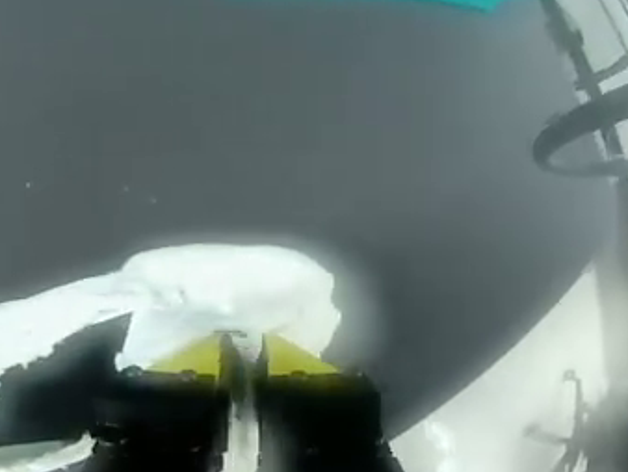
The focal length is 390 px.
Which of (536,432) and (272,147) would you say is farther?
(536,432)

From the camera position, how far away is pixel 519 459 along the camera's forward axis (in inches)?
56.09

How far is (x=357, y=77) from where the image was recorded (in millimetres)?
313

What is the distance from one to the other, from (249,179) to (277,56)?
105mm

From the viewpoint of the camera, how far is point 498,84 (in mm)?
407

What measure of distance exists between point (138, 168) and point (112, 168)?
0.017m

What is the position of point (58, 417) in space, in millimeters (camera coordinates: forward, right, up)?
(141, -113, -90)

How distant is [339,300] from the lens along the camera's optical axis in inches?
10.89

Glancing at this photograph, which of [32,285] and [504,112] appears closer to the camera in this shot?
[32,285]

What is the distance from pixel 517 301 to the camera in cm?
36.7

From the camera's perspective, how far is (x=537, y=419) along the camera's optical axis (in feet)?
4.885

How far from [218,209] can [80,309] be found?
0.121 metres

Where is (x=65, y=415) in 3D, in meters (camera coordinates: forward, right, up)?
(0.143, -0.110, -0.089)

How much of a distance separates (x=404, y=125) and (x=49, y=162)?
10.99 inches

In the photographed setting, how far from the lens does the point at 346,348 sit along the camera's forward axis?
275 millimetres

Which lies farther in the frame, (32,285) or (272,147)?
(272,147)

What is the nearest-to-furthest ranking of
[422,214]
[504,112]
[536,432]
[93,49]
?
[93,49], [422,214], [504,112], [536,432]

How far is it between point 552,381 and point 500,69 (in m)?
1.728

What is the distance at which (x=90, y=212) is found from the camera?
212mm

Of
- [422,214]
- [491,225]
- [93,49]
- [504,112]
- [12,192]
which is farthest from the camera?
[504,112]

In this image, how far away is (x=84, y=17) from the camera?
219 mm

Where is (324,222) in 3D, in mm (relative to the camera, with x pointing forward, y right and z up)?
(280, 7, 10)
